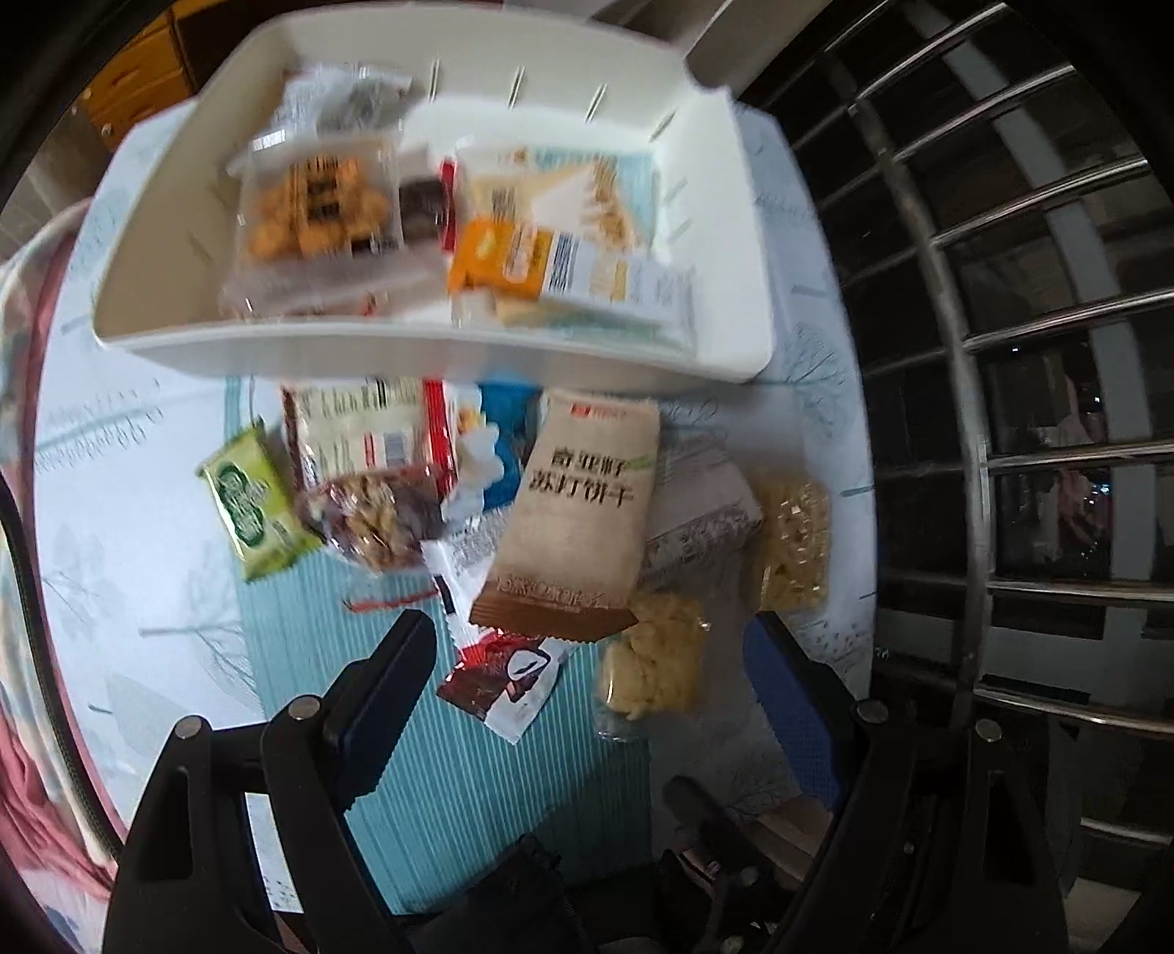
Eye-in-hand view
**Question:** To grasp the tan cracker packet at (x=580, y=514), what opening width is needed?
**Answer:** about 5.8 centimetres

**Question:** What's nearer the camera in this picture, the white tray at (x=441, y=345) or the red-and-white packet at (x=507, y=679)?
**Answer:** the white tray

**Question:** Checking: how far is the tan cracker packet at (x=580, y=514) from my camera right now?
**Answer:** about 19.4 centimetres

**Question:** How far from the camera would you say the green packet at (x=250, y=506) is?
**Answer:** about 18.4 centimetres

